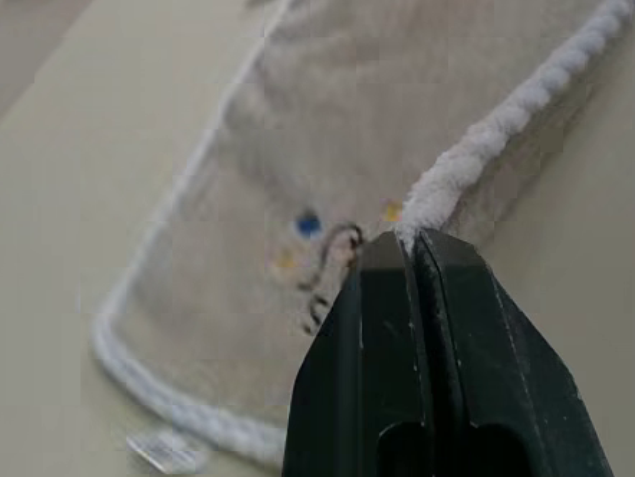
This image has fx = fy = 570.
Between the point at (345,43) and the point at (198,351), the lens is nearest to the point at (198,351).
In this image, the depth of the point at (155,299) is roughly 23.2 centimetres.
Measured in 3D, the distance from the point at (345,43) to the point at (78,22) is 28.5 centimetres.
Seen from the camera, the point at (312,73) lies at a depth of 25.1 centimetres.
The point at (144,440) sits 19.9 centimetres from the camera.
